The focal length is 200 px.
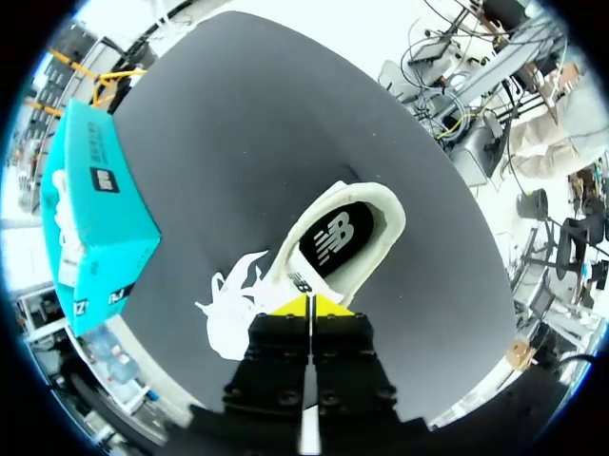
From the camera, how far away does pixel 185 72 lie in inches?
9.73

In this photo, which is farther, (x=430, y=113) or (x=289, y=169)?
(x=430, y=113)

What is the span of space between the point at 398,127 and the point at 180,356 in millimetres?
551

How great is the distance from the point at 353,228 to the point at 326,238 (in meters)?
0.030

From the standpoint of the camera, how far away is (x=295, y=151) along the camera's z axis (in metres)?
0.248

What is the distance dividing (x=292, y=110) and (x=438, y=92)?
912 mm

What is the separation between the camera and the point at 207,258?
0.256 m

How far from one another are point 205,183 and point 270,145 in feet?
0.351

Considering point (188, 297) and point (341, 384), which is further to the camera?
point (188, 297)

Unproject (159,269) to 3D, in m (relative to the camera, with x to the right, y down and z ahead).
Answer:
(-0.249, 0.076, 0.260)

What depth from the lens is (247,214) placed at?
0.253m

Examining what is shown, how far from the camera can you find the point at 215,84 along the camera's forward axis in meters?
0.247

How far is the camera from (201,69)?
0.246 meters

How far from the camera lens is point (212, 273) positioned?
0.257m

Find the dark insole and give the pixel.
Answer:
(337, 237)

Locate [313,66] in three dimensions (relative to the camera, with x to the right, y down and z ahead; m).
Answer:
(0.008, -0.248, 0.243)

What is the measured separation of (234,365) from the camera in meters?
0.263

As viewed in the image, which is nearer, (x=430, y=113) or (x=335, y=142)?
(x=335, y=142)
